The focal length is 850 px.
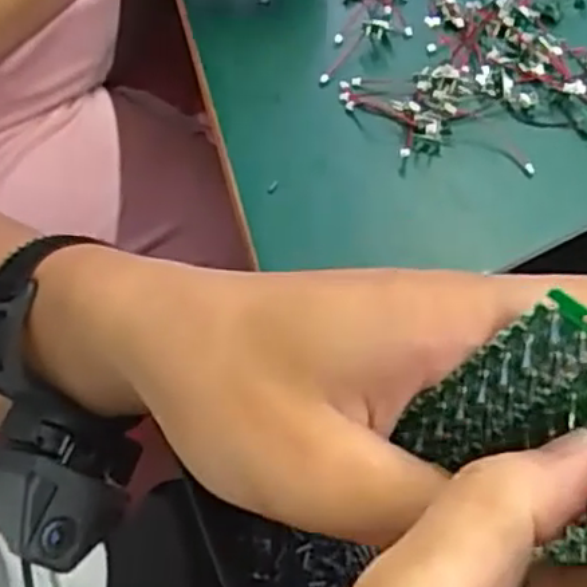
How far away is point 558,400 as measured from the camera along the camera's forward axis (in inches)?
7.46

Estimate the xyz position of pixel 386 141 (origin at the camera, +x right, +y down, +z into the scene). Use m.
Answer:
(0.051, -0.083, 0.452)

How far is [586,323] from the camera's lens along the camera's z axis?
6.79 inches

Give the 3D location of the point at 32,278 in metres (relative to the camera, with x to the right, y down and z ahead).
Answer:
(-0.081, -0.006, 0.268)

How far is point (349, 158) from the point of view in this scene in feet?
1.544

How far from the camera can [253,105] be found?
19.01 inches

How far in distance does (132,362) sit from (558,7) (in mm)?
381

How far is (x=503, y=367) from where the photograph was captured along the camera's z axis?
0.186 metres

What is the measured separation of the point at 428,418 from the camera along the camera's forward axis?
0.203 meters

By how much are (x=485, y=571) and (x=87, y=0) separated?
2.044 feet

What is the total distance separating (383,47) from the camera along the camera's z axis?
1.615 ft

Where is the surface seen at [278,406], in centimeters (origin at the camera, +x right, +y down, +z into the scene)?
(-0.3, 2.4, 19.2)

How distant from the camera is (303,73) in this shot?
479 millimetres

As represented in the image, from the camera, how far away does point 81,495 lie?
0.866ft
